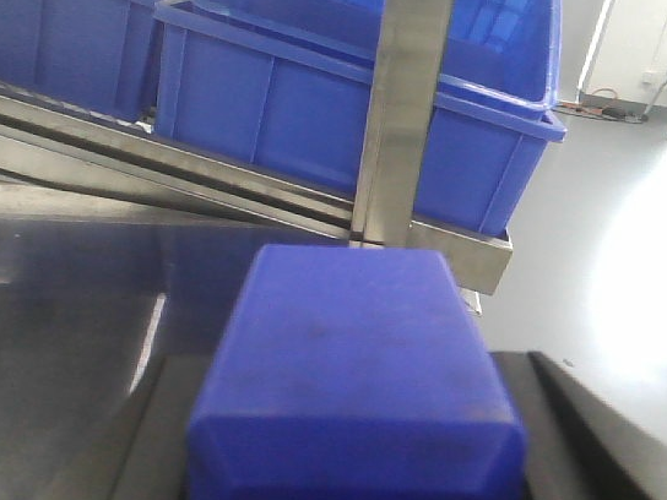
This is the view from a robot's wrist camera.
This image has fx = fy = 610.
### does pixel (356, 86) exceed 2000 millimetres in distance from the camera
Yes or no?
No

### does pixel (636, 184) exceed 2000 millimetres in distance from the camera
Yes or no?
Yes

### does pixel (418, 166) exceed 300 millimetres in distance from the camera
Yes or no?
Yes

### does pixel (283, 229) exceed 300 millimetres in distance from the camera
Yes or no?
Yes

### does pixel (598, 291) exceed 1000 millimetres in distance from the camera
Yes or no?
Yes

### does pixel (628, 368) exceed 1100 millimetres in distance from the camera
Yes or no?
Yes

